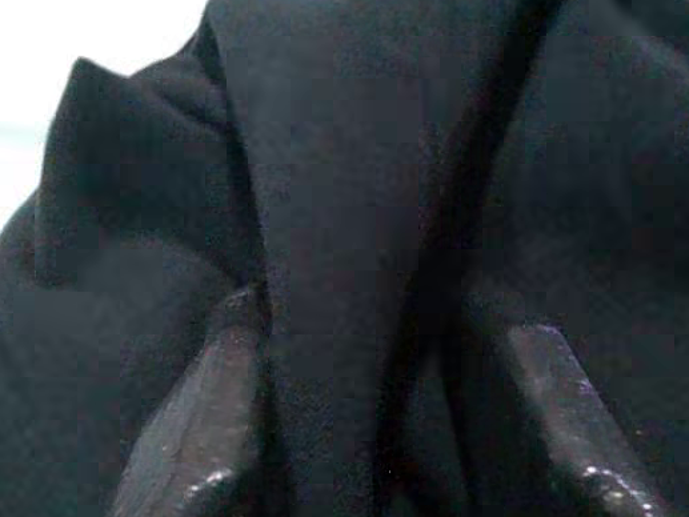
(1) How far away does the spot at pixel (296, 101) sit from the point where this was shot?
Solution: 7.8 centimetres
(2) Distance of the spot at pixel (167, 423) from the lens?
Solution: 6.1 centimetres
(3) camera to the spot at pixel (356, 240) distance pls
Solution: 7.4 centimetres
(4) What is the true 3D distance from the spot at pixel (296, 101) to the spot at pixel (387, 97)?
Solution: 1.5 centimetres
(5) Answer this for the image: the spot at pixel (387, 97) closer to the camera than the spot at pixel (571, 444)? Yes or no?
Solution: no
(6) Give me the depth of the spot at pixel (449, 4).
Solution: 9.5 centimetres
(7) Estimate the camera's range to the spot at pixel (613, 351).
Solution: 9.0 centimetres
